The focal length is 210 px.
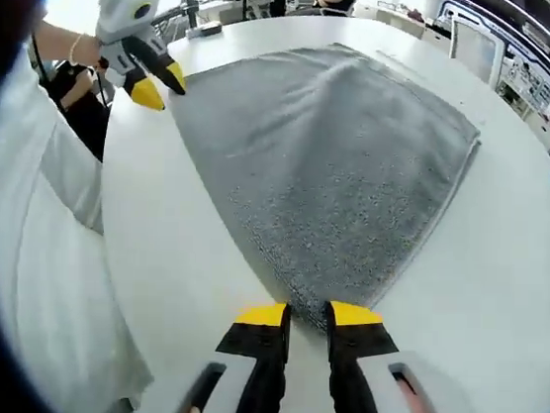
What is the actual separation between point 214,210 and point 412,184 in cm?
16.9

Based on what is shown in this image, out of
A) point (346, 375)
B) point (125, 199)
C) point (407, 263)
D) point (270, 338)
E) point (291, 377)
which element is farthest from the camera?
point (125, 199)

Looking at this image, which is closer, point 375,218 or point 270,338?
point 270,338

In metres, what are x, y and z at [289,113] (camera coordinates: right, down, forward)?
(0.013, -0.096, 0.201)

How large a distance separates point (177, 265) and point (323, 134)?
0.547ft

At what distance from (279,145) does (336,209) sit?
7.7 centimetres

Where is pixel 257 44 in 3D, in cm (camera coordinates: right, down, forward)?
(-4.9, -34.3, 34.6)

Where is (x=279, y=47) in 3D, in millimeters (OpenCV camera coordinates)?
(-3, -317, 330)

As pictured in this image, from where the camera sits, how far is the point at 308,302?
0.393 feet

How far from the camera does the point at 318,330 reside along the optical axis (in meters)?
0.111

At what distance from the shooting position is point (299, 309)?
11.8cm

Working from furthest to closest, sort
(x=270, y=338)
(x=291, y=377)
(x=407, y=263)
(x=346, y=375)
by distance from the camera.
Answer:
(x=407, y=263)
(x=291, y=377)
(x=270, y=338)
(x=346, y=375)

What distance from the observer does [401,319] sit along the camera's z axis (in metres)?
0.108

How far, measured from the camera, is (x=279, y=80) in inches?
9.39

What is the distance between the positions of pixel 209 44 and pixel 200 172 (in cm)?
43.1

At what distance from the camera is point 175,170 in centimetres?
17.6

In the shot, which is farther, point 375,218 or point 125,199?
point 125,199

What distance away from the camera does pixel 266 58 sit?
0.919ft

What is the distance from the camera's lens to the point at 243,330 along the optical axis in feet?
0.257

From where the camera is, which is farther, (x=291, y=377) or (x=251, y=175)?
(x=251, y=175)

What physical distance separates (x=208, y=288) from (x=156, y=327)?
52 mm

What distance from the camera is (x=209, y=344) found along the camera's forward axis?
0.355ft

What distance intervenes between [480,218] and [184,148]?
0.313 m
